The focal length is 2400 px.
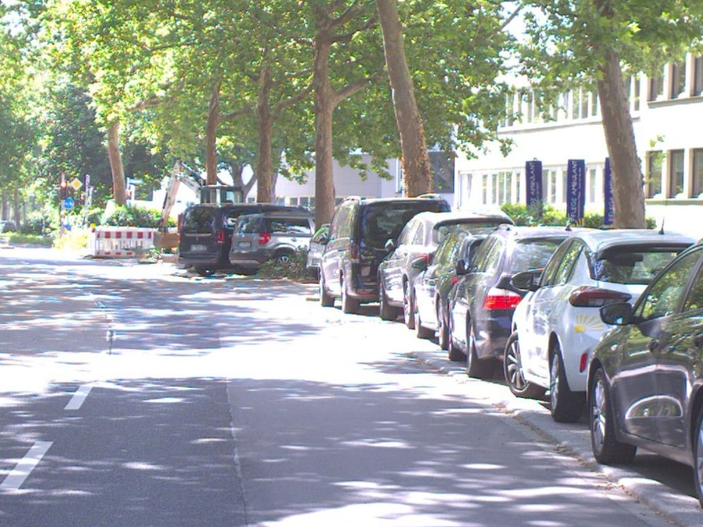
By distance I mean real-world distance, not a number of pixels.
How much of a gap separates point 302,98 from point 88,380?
50.8 meters

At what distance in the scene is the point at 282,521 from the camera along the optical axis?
11984 mm

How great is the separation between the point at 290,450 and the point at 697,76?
2144 inches

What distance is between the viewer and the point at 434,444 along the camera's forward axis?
1622 cm

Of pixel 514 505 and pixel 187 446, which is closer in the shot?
pixel 514 505

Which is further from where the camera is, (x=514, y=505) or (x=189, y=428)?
(x=189, y=428)

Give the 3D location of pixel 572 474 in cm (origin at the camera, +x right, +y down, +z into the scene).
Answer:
(132, 125, 1426)

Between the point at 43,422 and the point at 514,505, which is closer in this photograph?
the point at 514,505

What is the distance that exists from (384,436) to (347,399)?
11.8 ft

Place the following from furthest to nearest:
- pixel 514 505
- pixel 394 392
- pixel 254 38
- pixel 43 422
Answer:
1. pixel 254 38
2. pixel 394 392
3. pixel 43 422
4. pixel 514 505

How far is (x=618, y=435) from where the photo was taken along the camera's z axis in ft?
48.7

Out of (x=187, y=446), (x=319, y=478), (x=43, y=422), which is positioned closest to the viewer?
(x=319, y=478)

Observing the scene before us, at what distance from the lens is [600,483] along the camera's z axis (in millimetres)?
13706

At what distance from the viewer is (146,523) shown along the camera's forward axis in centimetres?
1194

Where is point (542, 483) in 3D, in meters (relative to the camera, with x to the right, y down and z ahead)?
(1.09, 1.25, 13.78)

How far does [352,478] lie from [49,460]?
217 cm

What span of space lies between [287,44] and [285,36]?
5124 mm

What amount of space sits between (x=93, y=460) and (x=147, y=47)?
54255 millimetres

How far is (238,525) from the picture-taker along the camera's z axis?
1193 centimetres

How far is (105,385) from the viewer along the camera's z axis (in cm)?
2237

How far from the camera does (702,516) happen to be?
473 inches

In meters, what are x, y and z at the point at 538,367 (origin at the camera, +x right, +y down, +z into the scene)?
(1.60, 0.89, 20.52)

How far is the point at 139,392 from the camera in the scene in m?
21.4
